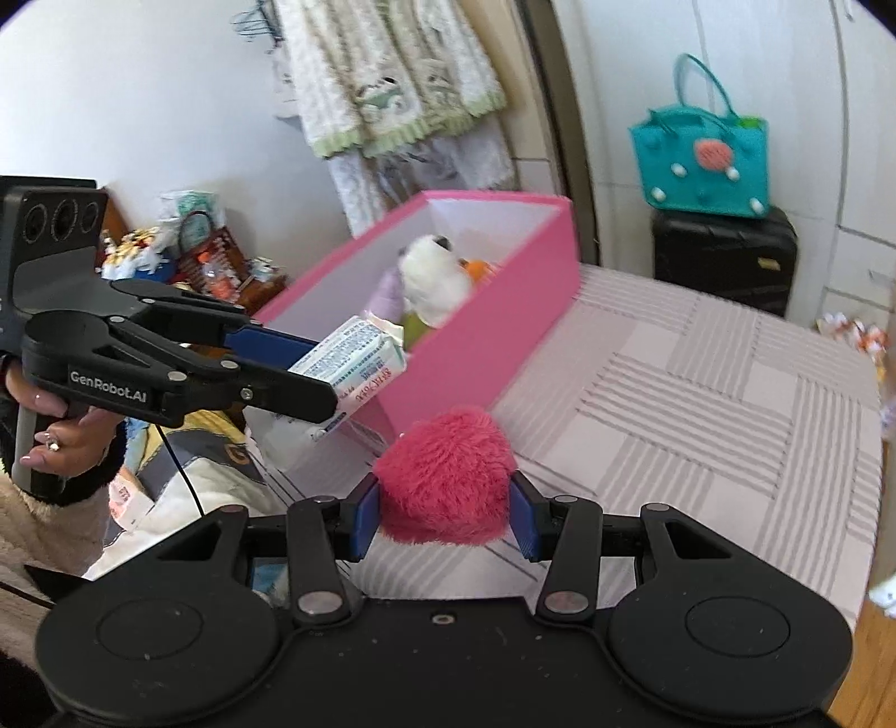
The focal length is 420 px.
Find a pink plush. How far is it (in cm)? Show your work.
Location: (443, 476)
Opposite edges: (376, 475), (509, 475)
Apparent size = 509 - 376 = 133 px
Physical size ≈ 4.6 cm
Distance from the camera = focal length * physical size / apparent size = 420 * 4.6 / 133 = 14.5 cm
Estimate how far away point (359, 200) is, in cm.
100.3
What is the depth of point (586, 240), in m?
1.251
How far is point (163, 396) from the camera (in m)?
0.119
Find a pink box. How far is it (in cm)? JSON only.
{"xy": [465, 362], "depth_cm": 30.6}
